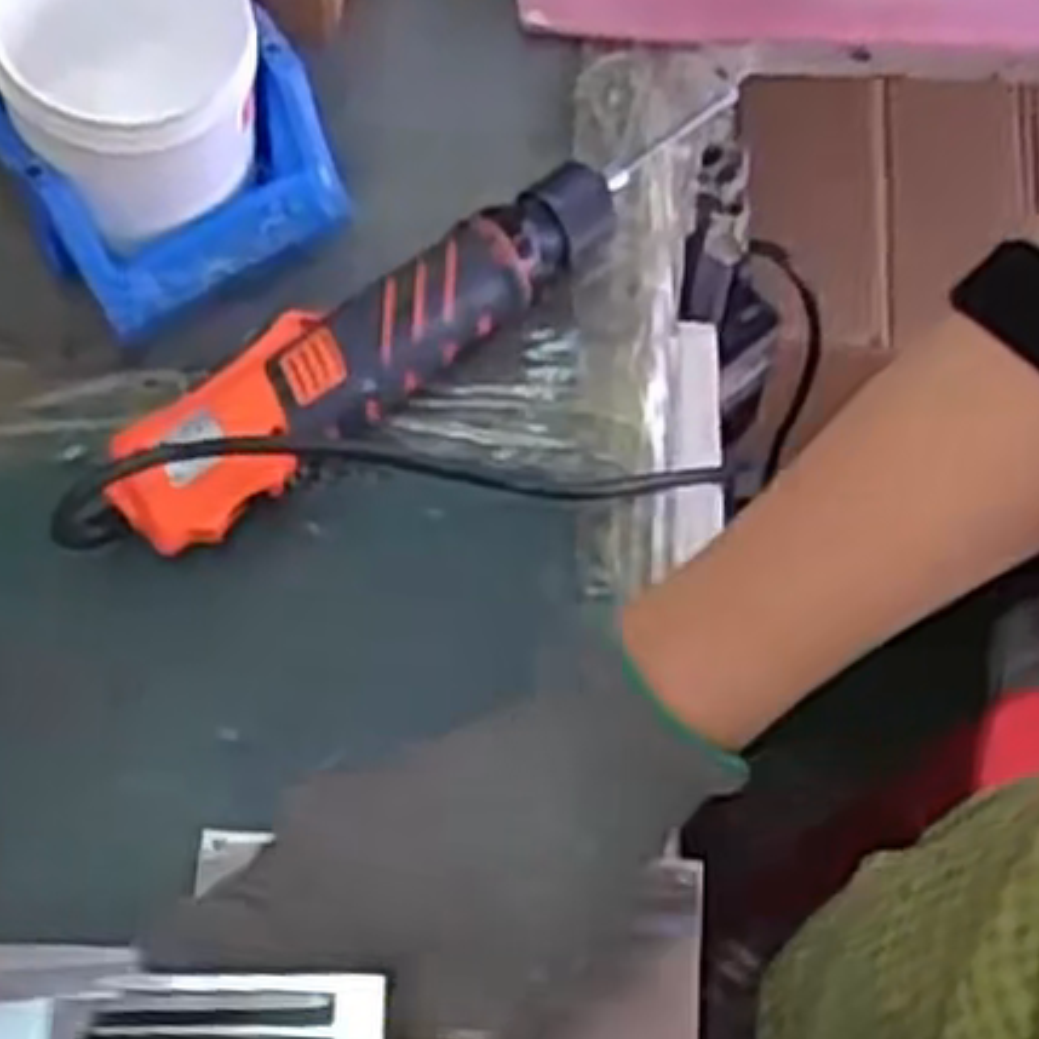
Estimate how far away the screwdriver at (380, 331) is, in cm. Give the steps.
Edges: (54, 533), (732, 90)
Physical span across the view ≈ 31.3 cm
Span in pixels = √((732 − 54)² + (533 − 90)²) = 810 px
Focal length ≈ 1680 px
Distance = focal length × physical span ÷ span in pixels = 1680 × 31.3 ÷ 810 = 64.9 cm
